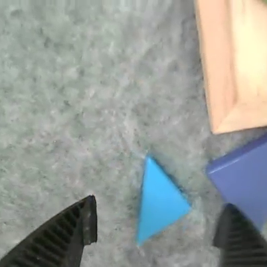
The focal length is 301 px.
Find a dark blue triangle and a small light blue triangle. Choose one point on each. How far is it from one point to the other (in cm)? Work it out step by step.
Dark blue triangle: pixel (260, 170), depth ≈ 13.9 cm
Small light blue triangle: pixel (160, 200), depth ≈ 14.8 cm
Difference across the image ≈ 4.6 cm
Depth difference = 14.8 − 13.9 = 0.9 cm
Distance = √(difference across the image² + depth difference²) = √(4.6² + 0.9²) = 4.7 cm
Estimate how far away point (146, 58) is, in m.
0.126
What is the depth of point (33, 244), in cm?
9.6
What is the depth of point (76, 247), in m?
0.105
